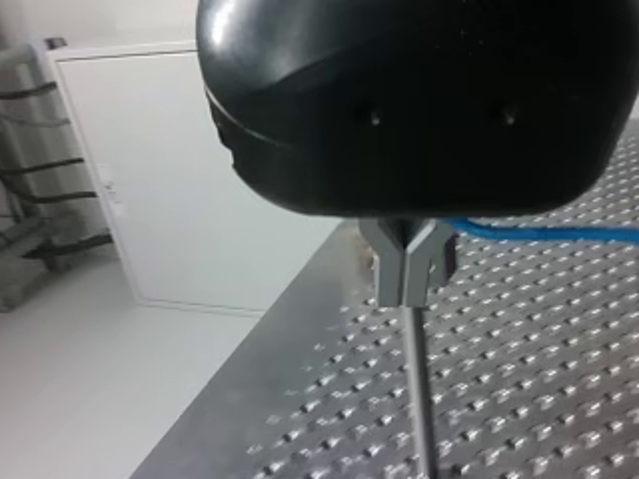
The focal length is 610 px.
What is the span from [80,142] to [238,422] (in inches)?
56.46

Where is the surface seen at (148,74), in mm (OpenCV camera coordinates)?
(-383, -371, 1405)

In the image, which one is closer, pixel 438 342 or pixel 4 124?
pixel 438 342

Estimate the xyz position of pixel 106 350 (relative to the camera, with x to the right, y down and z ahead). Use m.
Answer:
(-0.555, 0.291, 1.621)

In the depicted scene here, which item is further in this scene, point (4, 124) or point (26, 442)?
point (4, 124)

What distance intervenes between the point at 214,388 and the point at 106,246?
187.7cm

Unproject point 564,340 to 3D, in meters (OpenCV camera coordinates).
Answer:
(0.132, 0.055, 0.322)

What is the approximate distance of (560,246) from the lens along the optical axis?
0.414 m

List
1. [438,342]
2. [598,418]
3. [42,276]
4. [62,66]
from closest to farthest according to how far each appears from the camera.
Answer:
[598,418], [438,342], [62,66], [42,276]

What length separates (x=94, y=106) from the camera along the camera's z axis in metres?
1.510

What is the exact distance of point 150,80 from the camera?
141.1 cm

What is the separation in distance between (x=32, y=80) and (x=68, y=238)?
50.6 centimetres

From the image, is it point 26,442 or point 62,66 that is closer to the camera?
point 26,442

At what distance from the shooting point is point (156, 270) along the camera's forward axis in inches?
67.08

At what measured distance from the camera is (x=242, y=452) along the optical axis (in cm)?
28.3

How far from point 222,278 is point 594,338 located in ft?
4.496

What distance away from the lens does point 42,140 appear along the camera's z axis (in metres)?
1.924

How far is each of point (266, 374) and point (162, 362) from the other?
1279 mm

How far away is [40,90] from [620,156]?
170.2cm

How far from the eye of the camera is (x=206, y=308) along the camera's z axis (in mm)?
1701

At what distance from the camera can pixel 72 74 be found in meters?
1.490

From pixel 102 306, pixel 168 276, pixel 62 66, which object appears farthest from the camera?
pixel 102 306

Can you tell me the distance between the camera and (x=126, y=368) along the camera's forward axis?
1.536m
